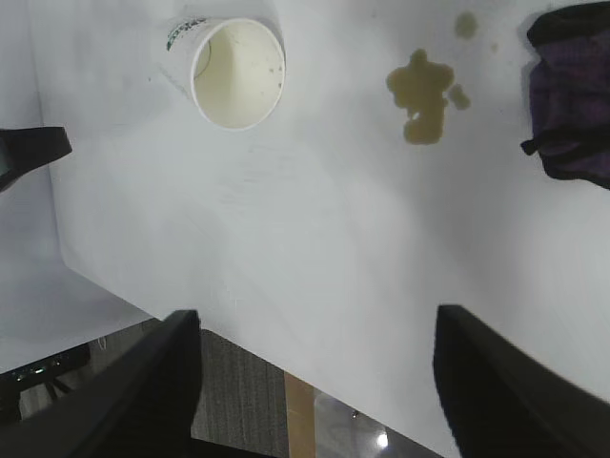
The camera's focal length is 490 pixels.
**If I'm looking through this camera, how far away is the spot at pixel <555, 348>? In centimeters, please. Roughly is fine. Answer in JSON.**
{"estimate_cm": 30}

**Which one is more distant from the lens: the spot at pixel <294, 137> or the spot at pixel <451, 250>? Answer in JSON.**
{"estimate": "spot at pixel <294, 137>"}

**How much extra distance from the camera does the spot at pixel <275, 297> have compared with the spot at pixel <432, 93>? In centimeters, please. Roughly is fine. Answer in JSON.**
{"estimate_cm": 14}

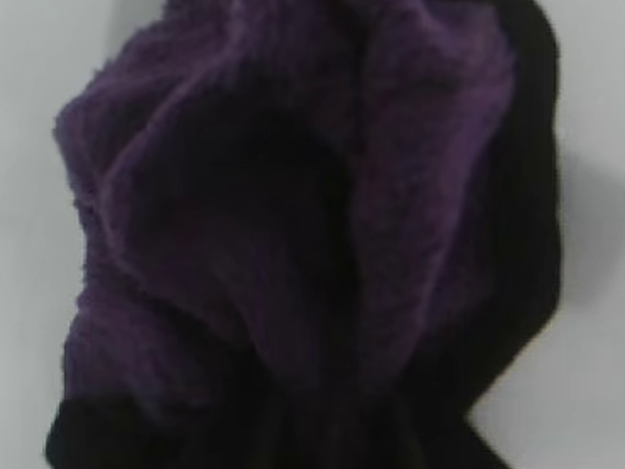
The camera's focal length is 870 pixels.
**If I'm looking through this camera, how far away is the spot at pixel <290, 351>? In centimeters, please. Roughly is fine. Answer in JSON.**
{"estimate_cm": 10}

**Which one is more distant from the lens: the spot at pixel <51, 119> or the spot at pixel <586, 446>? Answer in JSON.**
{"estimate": "spot at pixel <51, 119>"}

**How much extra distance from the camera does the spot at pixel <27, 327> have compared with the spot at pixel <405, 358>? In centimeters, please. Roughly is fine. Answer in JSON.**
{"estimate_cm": 6}

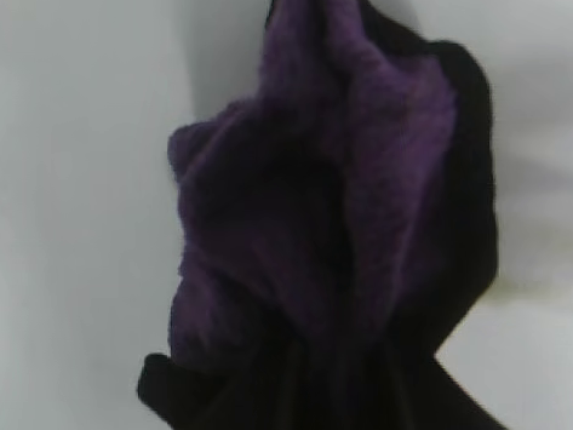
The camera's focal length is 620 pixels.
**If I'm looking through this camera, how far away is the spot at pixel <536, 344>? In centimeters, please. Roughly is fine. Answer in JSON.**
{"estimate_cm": 15}

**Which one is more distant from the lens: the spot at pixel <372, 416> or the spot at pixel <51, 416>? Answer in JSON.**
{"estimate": "spot at pixel <51, 416>"}

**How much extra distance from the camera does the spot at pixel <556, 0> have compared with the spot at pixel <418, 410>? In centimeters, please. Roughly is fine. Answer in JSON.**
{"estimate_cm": 4}

